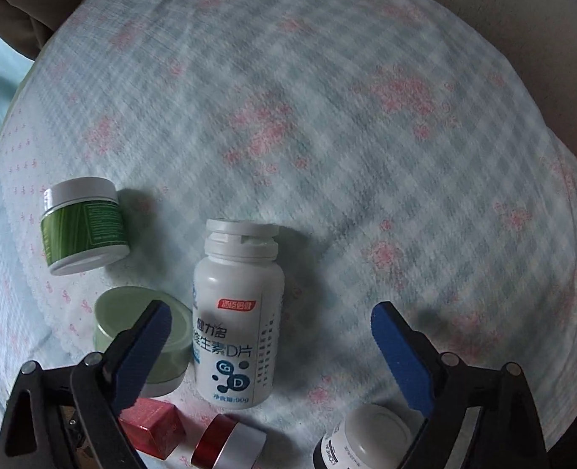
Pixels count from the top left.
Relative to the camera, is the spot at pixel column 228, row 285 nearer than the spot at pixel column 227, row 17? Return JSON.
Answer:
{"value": true}
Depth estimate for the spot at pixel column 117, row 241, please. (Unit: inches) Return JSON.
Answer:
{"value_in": 5.8}
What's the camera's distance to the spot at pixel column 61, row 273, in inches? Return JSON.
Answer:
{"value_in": 5.3}
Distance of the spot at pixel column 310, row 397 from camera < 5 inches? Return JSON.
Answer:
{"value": false}
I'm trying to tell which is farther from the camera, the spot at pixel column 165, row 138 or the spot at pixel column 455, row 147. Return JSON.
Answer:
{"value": "spot at pixel column 165, row 138"}
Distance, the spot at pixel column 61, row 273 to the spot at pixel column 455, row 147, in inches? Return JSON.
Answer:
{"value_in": 11.0}
